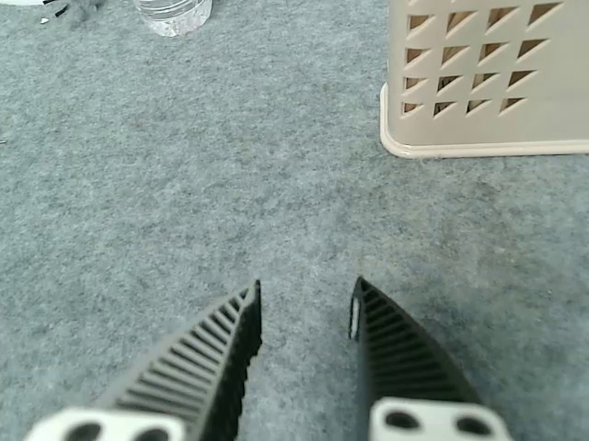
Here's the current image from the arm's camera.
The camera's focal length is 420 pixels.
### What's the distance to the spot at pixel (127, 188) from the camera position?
Its depth is about 22.6 cm.

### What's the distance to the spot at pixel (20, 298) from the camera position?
Its depth is about 20.0 cm.

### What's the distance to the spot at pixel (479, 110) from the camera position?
Its depth is about 20.1 cm.

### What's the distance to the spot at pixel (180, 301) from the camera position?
Its depth is about 19.1 cm.

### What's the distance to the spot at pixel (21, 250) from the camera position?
Its depth is about 21.3 cm.

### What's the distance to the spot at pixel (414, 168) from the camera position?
Its depth is about 21.3 cm.

